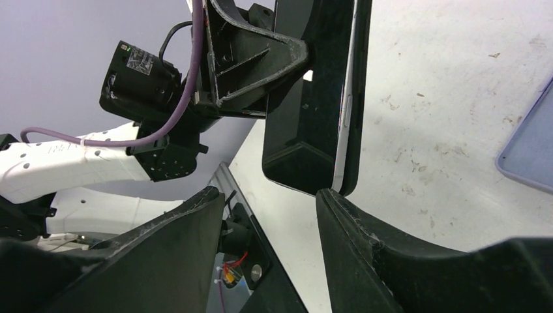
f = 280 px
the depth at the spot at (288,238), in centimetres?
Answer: 50.1 cm.
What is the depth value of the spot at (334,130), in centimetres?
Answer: 15.8 cm.
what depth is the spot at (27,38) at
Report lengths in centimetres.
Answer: 53.7 cm.
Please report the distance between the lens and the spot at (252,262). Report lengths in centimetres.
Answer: 54.3 cm.
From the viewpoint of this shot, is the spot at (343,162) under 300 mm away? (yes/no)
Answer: Yes.
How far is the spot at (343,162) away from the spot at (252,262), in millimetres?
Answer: 441 mm.
